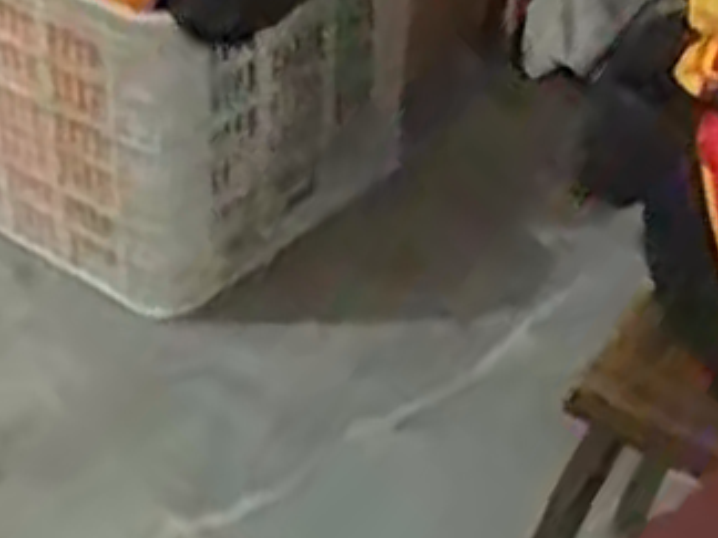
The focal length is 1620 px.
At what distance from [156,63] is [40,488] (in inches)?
16.61

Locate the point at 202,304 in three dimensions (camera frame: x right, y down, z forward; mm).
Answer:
(-166, 38, 1742)

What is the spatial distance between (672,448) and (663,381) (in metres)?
0.044

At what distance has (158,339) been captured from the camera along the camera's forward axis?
5.500 feet

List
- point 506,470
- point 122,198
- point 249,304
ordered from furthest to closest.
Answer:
point 249,304
point 122,198
point 506,470

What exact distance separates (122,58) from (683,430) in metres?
0.744

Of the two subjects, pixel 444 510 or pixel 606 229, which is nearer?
pixel 444 510

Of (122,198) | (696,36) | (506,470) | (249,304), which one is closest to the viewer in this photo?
(696,36)

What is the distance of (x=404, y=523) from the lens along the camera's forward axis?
1470mm

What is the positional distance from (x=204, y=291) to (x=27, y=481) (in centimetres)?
28.3

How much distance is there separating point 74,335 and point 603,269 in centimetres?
55.2

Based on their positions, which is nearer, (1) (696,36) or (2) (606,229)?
(1) (696,36)

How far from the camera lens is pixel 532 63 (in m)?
2.033

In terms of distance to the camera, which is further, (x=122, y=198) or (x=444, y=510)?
(x=122, y=198)

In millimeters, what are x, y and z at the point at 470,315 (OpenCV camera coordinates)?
(121, 50, 1748)

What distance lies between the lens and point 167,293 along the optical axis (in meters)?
1.700

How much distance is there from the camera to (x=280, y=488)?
1525 mm

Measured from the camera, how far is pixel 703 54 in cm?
98.6

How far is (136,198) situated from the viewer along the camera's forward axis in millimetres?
1617

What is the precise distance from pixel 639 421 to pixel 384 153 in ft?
2.404

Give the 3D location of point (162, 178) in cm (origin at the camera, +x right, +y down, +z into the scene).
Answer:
(-19.5, -9.1, 162.5)

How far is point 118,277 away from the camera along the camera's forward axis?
1696mm

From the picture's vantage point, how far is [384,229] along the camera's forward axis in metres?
1.806
